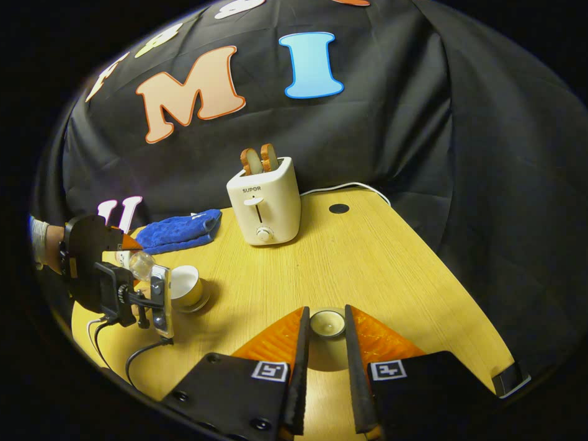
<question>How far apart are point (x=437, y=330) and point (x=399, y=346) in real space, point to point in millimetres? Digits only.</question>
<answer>177</answer>
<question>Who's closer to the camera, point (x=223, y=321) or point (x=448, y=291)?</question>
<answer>point (x=448, y=291)</answer>
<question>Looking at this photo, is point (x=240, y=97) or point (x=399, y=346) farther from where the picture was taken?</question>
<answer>point (x=240, y=97)</answer>
